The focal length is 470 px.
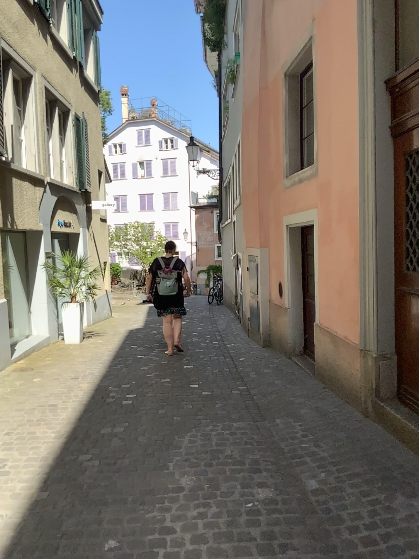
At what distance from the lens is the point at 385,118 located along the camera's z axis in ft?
11.0

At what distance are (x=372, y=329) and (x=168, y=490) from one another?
1873 millimetres

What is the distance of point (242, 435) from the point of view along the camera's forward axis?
352 centimetres

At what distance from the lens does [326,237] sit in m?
4.36

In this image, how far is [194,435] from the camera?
3538mm

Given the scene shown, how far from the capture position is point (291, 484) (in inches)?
108

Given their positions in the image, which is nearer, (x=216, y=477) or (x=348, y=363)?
(x=216, y=477)

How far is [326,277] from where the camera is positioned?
14.4 ft

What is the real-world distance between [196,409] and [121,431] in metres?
0.77

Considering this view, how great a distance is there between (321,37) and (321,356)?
299cm

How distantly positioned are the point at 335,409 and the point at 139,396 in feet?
6.15

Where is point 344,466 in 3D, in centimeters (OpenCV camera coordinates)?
(83, 115, 288)

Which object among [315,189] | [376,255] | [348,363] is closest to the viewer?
[376,255]

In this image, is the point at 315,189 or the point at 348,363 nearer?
the point at 348,363

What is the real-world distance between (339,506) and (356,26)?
10.4ft

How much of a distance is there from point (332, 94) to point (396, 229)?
1486mm

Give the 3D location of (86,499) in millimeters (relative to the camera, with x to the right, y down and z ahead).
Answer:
(-682, 1220, 2608)

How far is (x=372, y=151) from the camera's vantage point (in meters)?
3.42

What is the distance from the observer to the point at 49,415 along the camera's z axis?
4.05m

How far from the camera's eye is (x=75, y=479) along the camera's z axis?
2.84 metres

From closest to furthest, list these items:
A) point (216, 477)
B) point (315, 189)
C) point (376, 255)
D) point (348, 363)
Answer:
point (216, 477), point (376, 255), point (348, 363), point (315, 189)

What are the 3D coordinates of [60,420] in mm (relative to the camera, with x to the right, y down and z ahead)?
(-1248, 1177, 3929)

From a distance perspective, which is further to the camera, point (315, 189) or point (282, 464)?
point (315, 189)
